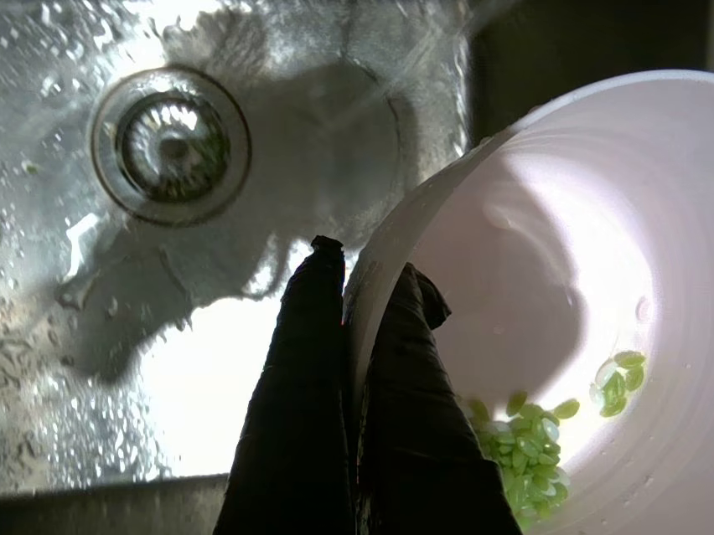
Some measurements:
Operator: Ignore everything else; how wide is the drain at (171, 151) (cm)? Roughly is fine.
Robot: 12 cm
